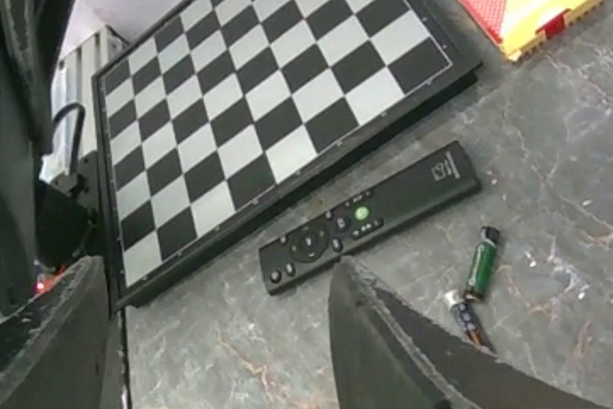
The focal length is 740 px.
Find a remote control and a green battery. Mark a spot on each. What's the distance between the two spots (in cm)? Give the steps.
Remote control: pixel (437, 180), depth ≈ 44.2 cm
Green battery: pixel (486, 248), depth ≈ 40.4 cm
Offset across the image ≈ 4.1 cm
Depth offset = 44.2 - 40.4 = 3.8 cm
Straight-line distance = √(offset across the image² + depth offset²) = √(4.1² + 3.8²) = 5.6 cm
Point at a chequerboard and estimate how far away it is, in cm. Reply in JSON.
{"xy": [301, 56], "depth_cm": 57.3}
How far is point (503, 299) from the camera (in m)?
0.392
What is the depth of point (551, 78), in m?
0.445
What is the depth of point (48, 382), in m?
0.097
